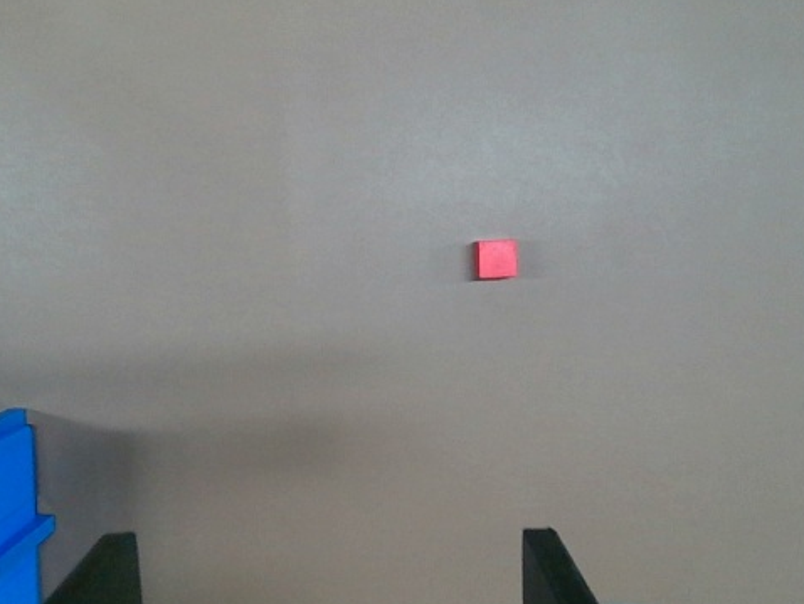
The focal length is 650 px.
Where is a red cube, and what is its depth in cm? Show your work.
Location: (497, 256)
Endpoints: (475, 259), (517, 259)
Span in the image = 517 - 475 = 42 px
True span: about 4.0 cm
Distance from the camera = focal length * true span / span in the image = 650 * 4.0 / 42 = 61.9 cm
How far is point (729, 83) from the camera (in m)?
0.626
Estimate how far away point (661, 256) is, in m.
0.644
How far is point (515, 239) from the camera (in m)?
0.649
